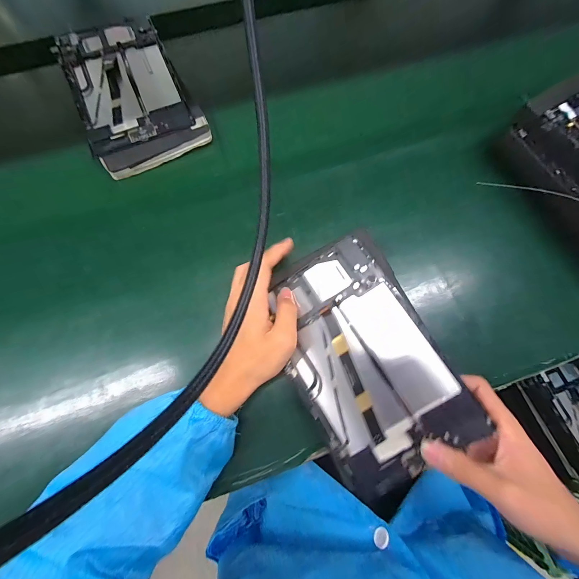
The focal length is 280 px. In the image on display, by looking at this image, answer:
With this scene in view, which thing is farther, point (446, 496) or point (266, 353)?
point (446, 496)

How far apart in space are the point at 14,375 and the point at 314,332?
1.186 feet

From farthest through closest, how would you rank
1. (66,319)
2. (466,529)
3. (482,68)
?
(482,68), (66,319), (466,529)

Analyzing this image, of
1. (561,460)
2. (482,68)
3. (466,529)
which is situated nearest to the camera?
(466,529)

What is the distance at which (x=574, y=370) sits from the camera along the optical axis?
67.6 centimetres

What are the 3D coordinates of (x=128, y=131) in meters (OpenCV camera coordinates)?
(-0.231, -0.227, 0.402)

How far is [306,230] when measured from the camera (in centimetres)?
38.4

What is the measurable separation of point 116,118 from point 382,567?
638 mm

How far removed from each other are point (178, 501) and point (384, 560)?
8.37 inches

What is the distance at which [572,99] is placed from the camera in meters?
0.35

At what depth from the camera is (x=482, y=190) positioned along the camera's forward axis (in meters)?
0.41

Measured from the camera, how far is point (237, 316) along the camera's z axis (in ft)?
0.40

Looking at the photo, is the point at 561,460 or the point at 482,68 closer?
the point at 482,68

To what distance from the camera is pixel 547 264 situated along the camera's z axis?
0.39m

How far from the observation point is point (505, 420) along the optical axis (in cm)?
27.1

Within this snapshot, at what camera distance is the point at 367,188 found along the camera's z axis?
40.6 cm

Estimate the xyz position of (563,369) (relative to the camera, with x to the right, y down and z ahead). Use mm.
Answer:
(664, 195, 678)

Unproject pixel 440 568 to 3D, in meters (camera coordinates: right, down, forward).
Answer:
(0.143, 0.265, 0.266)

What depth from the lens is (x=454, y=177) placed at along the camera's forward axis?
16.39 inches

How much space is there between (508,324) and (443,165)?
0.25 metres

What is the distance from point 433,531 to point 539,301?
31.5 centimetres

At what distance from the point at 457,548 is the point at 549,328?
0.28m

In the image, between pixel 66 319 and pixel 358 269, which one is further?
pixel 66 319
